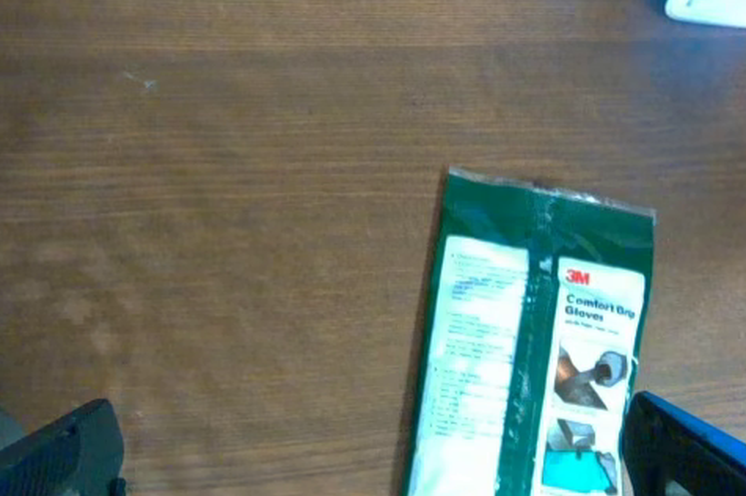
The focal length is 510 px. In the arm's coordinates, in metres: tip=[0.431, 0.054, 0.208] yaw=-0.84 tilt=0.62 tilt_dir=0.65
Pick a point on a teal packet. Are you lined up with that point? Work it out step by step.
Teal packet: pixel (542, 262)
Where the gripper would land if it went straight down: (351, 360)
Error right in the image ≈ 0.116 m
Error up in the image ≈ 0.061 m
Image right, in the arm's axes = (cos(yaw), sin(yaw)) = (cos(-0.84), sin(-0.84)) = (0.667, -0.745)
Image up, in the arm's axes = (-sin(yaw), cos(yaw)) = (0.745, 0.667)
Move = error right × image right + error up × image up = 0.116 × (0.667, -0.745) + 0.061 × (0.745, 0.667) = (0.123, -0.046) m
Goal = tip + move = (0.431, 0.054) + (0.123, -0.046) = (0.554, 0.008) m
Distance to move = √(0.123² + (-0.046)²) = 0.131 m
Lined up (within 0.02 m)? 0.131 ≥ 0.02, so no
